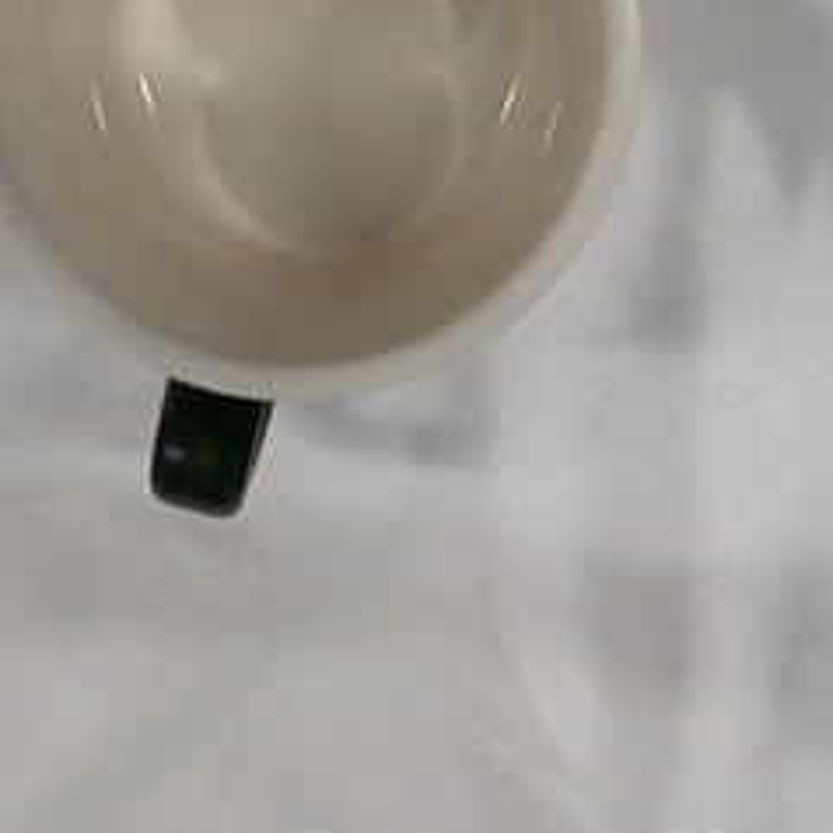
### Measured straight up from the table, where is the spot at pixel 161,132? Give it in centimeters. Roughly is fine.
0

